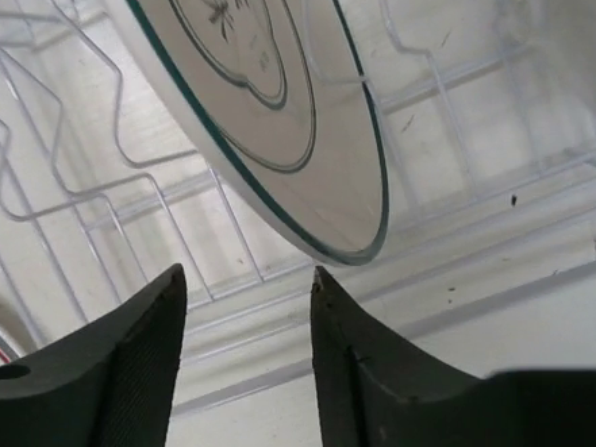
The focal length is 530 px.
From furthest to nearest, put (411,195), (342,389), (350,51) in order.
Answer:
(411,195)
(350,51)
(342,389)

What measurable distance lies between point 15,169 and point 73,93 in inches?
2.35

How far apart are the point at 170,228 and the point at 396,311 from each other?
0.137 meters

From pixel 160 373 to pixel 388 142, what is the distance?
0.203 meters

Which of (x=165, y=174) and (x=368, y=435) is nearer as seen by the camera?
(x=368, y=435)

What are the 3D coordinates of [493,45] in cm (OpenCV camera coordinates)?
(9.9, -9.0, 27.1)

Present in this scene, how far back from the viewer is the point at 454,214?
290mm

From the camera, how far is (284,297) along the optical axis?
306 millimetres

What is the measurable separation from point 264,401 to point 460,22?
0.239 m

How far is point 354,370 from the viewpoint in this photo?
0.081 metres

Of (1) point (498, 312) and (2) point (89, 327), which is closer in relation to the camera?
(2) point (89, 327)

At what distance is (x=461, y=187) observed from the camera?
28.7 cm

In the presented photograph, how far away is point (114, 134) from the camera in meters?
0.293

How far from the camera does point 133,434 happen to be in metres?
0.093

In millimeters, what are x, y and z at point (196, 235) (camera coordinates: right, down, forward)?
(-59, 7, 304)

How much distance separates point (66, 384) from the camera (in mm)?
67

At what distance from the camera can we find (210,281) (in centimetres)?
30.9

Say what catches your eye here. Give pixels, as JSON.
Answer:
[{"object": "thin-rimmed plate", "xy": [243, 50]}]
